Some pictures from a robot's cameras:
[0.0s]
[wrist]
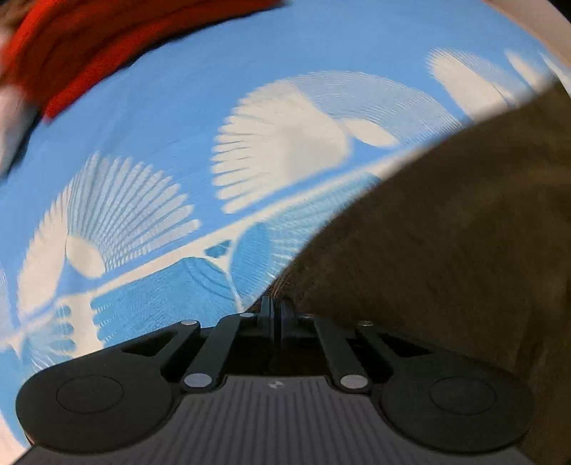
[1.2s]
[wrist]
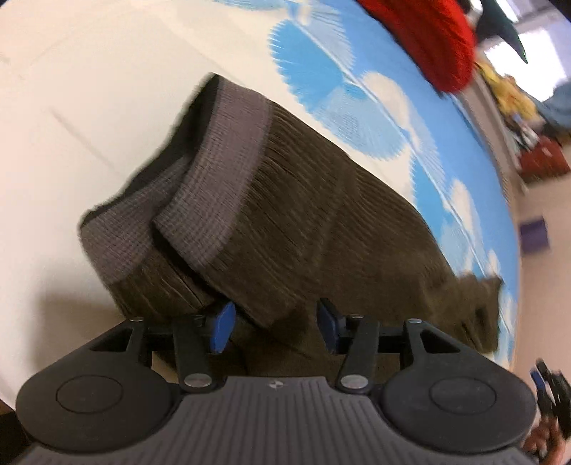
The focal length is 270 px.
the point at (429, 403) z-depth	1.8 in.
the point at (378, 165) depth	13.0 in.
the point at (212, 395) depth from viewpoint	2.1 in.
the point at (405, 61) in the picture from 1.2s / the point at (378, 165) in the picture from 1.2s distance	19.3 in.
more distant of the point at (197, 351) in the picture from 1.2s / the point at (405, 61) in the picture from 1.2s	The point at (405, 61) in the picture from 1.2s.
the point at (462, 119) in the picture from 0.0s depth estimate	9.2 in.
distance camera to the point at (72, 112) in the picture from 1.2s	5.6 in.
